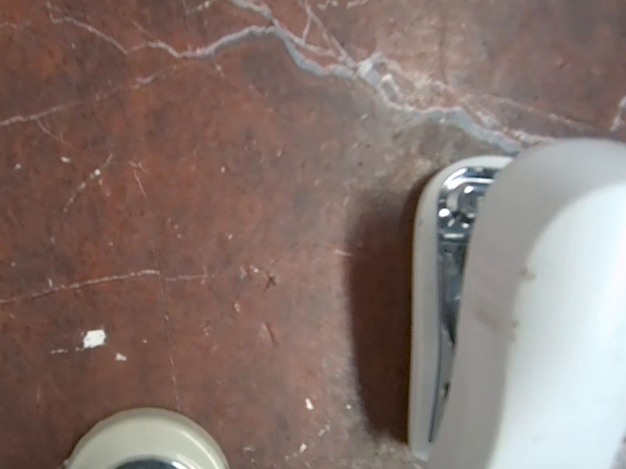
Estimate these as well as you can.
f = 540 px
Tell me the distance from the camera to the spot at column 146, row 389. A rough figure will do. Roughly 11 centimeters
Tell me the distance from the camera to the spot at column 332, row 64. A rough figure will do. Roughly 12 centimeters
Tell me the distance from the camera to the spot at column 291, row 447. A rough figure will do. Roughly 12 centimeters
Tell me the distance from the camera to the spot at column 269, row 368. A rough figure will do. Roughly 12 centimeters
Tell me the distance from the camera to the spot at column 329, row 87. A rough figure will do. Roughly 12 centimeters
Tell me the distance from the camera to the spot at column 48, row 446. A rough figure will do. Roughly 10 centimeters
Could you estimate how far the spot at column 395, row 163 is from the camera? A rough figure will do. Roughly 13 centimeters
